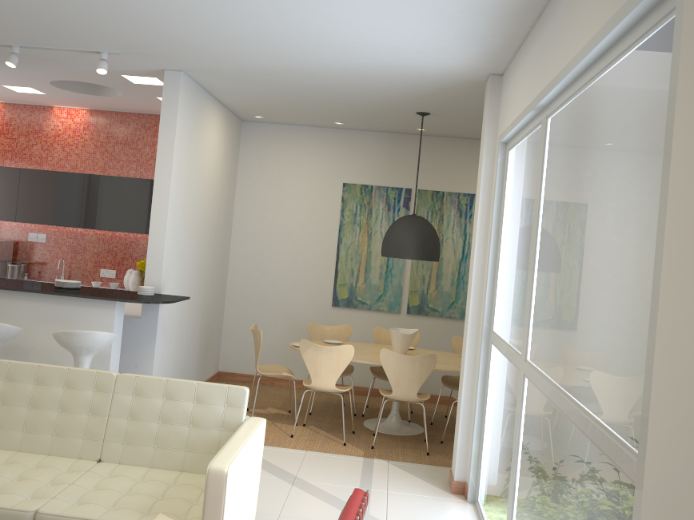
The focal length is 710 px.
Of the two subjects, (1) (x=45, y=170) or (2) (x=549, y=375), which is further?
(1) (x=45, y=170)

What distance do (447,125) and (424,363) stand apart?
9.15 feet

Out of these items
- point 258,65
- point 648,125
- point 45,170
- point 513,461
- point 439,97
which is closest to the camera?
point 648,125

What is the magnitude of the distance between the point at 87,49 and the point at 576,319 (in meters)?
4.53

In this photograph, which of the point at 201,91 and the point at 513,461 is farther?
the point at 201,91

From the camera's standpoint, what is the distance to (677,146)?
183 centimetres

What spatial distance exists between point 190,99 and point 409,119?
7.84ft

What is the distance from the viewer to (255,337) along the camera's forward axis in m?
6.97

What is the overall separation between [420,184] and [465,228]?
0.75 metres

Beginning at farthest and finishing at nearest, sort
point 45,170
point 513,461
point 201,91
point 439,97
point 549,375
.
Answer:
1. point 45,170
2. point 201,91
3. point 439,97
4. point 513,461
5. point 549,375

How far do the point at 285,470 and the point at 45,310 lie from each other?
7.50 ft

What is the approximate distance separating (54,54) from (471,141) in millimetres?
4721

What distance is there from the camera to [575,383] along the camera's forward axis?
9.40ft

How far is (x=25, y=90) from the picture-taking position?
26.0 ft

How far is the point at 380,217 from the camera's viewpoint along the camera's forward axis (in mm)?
8530

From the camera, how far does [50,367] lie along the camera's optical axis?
13.7ft

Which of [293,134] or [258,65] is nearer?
[258,65]

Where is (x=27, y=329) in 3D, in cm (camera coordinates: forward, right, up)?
(564, -255, -56)

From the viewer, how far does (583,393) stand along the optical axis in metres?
2.74

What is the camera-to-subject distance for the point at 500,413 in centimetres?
455

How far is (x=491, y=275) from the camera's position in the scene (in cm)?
522

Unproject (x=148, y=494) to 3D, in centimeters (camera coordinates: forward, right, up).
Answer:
(366, -102, -120)

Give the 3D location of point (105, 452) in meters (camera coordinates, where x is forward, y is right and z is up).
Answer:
(4.04, -1.37, -1.09)
